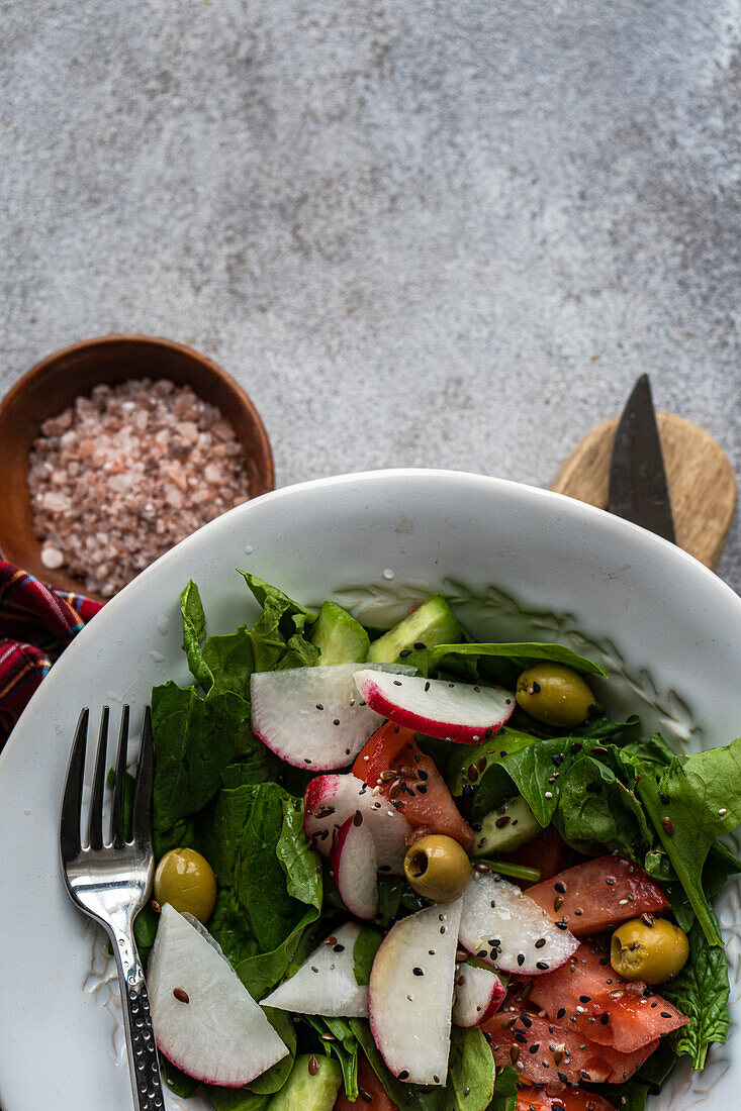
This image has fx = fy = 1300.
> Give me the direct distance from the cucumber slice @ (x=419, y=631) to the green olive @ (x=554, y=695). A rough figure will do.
4 centimeters
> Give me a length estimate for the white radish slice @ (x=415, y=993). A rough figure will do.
5 centimeters
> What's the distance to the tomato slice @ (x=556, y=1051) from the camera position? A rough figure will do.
36 centimeters
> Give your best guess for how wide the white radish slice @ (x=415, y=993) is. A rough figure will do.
2 centimeters
